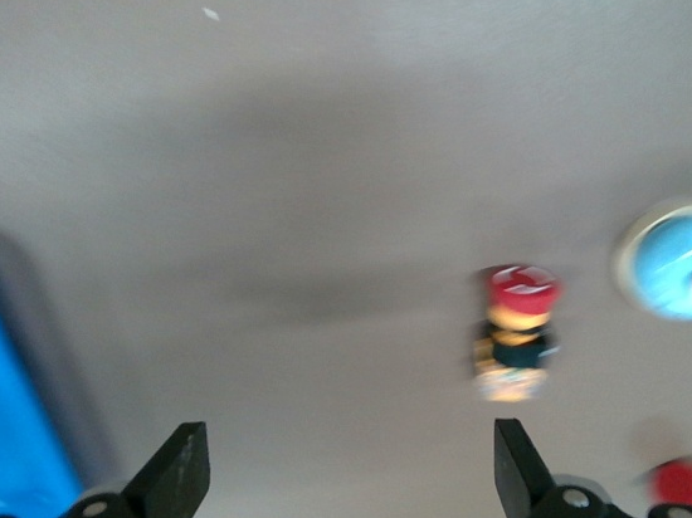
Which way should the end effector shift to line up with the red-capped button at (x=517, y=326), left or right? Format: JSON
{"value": "right"}
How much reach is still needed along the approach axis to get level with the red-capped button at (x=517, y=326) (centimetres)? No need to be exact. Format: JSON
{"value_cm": 11}
